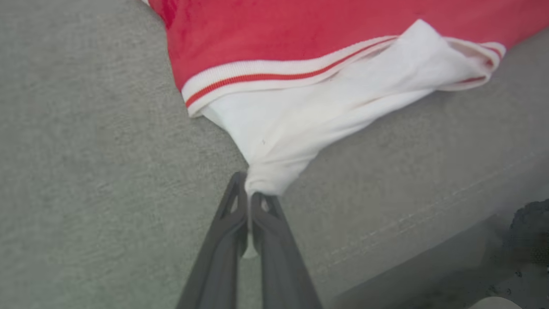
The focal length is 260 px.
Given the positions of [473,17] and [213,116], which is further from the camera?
[473,17]

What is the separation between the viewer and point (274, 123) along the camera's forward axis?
0.127 meters

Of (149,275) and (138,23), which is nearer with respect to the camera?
(149,275)

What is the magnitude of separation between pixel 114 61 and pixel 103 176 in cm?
6.6

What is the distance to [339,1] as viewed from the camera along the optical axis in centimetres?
15.8

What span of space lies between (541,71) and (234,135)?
0.204 meters

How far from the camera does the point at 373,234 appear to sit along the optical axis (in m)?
0.134

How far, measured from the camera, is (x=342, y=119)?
5.06 inches

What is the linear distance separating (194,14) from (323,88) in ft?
0.278

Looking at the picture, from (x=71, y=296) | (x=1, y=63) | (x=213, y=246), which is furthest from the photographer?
(x=1, y=63)

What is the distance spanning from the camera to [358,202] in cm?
13.6

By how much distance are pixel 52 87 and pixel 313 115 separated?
0.145m

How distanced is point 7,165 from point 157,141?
0.079m

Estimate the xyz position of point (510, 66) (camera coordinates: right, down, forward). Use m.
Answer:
(0.152, -0.056, 0.164)

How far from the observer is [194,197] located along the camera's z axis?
12.6cm

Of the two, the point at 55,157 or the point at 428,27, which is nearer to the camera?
the point at 55,157

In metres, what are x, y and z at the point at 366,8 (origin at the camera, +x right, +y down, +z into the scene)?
(0.057, -0.090, 0.158)

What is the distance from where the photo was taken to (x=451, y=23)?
0.154 m

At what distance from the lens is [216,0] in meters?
0.148

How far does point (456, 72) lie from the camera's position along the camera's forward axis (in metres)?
0.136

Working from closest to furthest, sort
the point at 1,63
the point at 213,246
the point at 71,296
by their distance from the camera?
the point at 213,246
the point at 71,296
the point at 1,63

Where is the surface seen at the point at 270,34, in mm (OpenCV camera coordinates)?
(-2, -68, 146)

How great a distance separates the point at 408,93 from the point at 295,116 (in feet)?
0.200
